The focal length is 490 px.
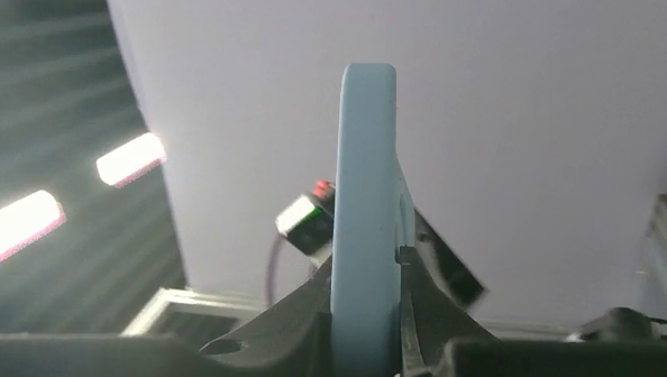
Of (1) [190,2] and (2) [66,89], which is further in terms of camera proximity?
(2) [66,89]

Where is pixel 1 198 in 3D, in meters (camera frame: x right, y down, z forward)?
(-1.281, 0.038, 2.062)

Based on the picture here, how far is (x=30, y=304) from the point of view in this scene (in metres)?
2.206

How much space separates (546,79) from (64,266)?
2.318 metres

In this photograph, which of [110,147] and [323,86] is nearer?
[323,86]

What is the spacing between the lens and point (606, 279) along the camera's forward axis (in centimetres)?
79.8

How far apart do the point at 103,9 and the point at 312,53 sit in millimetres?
2134

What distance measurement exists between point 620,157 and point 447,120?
26.9cm

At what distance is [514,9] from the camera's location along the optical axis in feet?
2.089

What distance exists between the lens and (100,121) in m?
2.503

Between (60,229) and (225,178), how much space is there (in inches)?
68.13

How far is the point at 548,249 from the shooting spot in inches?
31.63

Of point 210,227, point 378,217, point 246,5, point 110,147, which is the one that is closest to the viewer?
point 378,217

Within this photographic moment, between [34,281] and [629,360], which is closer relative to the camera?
[629,360]

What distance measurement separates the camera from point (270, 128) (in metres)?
0.843

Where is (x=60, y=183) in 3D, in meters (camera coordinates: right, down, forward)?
(-1.194, -0.022, 2.305)

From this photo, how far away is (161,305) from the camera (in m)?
1.045

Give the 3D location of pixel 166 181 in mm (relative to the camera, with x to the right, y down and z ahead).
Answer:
(-312, -14, 970)

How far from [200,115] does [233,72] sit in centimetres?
10.8

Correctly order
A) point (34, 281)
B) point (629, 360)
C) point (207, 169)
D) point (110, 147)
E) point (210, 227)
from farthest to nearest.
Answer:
point (110, 147)
point (34, 281)
point (210, 227)
point (207, 169)
point (629, 360)

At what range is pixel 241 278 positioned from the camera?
1.036 m

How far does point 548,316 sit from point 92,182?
223.7cm

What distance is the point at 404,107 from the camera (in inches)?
29.65
